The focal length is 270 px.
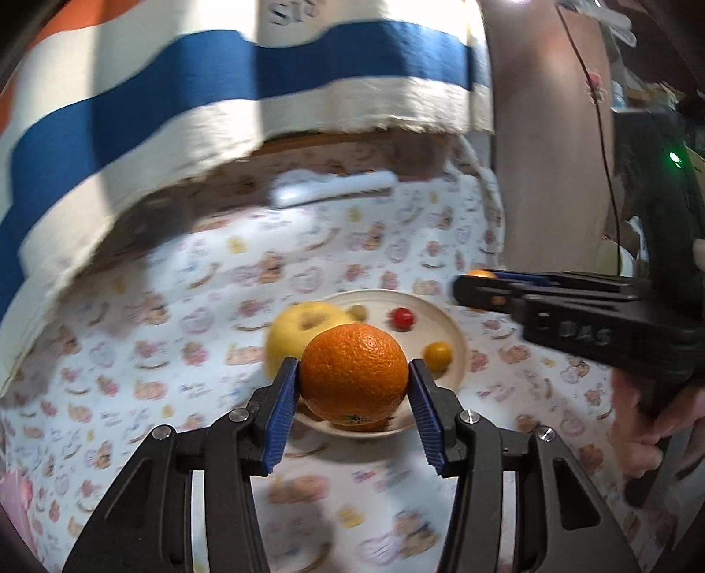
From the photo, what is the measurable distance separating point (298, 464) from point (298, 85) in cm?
37.7

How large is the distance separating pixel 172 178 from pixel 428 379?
0.21 metres

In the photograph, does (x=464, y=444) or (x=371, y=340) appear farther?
(x=371, y=340)

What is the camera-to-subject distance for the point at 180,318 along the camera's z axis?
238 millimetres

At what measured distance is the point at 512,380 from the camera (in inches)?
9.00

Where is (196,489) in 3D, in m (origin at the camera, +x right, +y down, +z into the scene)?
(-0.129, 0.164, 0.154)

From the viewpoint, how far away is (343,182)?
27.1cm

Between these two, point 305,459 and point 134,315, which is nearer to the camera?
point 305,459

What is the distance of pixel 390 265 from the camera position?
1.191 feet

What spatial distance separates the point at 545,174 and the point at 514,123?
92 millimetres

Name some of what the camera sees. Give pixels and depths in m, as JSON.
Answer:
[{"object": "plate", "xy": [441, 318], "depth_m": 0.289}, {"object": "striped towel", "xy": [220, 106], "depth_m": 0.140}, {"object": "cloth", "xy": [185, 353], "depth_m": 0.259}, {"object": "orange", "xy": [354, 379], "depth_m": 0.098}]

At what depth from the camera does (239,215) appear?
25.9cm

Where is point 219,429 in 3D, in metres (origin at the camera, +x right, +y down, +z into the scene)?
(-0.041, 0.042, 0.070)

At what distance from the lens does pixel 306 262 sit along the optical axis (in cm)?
29.4

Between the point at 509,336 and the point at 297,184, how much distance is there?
0.30m

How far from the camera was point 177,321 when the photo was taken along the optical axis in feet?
0.78

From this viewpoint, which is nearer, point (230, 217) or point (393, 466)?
point (393, 466)

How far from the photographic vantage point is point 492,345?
0.28m
